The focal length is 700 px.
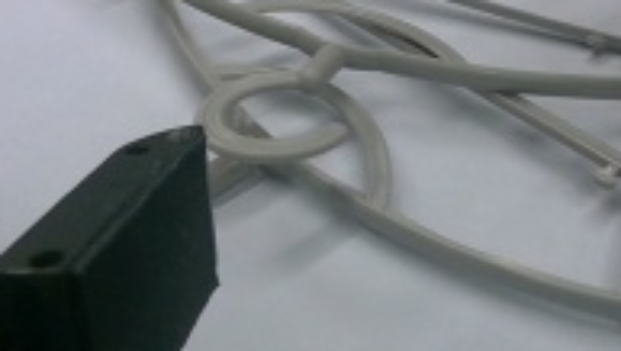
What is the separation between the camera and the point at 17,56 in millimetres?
372

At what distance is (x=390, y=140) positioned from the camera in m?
0.32

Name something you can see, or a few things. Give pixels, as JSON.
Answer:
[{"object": "hangers", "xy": [426, 101]}]

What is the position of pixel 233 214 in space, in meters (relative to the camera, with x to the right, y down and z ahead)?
(-0.030, 0.015, 0.289)

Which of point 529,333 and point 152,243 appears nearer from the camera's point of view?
point 152,243

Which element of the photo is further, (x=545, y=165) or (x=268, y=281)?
(x=545, y=165)

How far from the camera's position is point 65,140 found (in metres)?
0.33

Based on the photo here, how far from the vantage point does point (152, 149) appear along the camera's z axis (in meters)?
0.10

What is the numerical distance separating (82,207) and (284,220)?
0.20m

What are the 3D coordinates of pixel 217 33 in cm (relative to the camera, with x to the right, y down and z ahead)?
(-4.9, -7.7, 38.2)

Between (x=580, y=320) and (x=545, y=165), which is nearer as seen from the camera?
(x=580, y=320)

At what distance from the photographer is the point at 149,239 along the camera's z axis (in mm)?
84

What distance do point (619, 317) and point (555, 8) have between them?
220mm

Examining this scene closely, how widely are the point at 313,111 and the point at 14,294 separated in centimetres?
26.7

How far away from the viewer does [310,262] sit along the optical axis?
0.885 feet

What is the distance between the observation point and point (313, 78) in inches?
12.34

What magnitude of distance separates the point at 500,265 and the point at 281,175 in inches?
3.94

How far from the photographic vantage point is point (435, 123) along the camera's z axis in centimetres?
32.4
